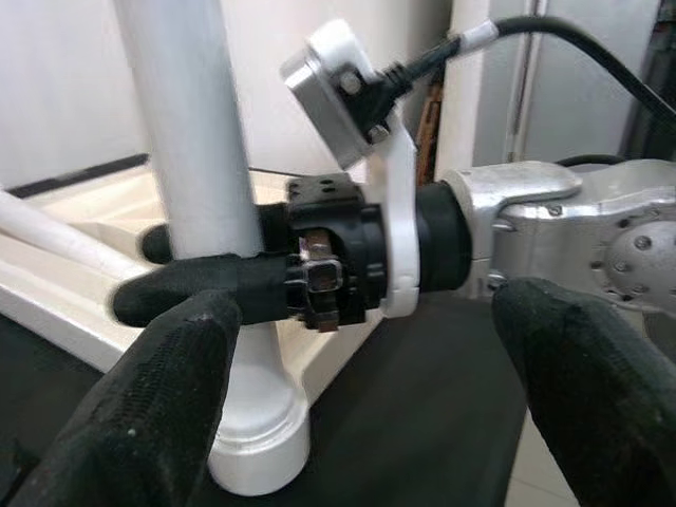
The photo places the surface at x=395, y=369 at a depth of 321 millimetres.
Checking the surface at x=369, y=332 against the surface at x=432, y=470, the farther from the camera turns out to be the surface at x=369, y=332.
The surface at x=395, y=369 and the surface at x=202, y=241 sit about 204 millimetres from each other.
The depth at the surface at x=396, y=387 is 304 millimetres.
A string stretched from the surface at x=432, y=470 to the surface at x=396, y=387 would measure 67 millimetres.
